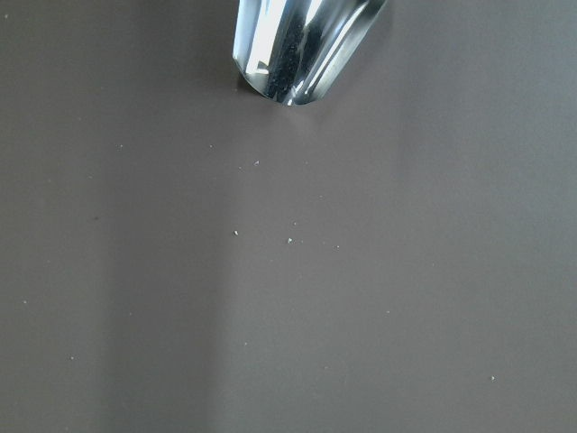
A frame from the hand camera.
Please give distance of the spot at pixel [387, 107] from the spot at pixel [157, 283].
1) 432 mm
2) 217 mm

2) 217 mm

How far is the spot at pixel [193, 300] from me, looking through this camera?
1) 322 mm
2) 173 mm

1) 322 mm

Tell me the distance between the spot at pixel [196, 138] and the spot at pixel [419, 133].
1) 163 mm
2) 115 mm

1) 163 mm

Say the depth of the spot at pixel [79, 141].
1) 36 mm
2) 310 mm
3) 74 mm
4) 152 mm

2) 310 mm

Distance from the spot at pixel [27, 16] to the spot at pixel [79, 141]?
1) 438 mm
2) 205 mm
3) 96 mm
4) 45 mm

3) 96 mm

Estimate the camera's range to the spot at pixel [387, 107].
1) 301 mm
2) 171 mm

1) 301 mm

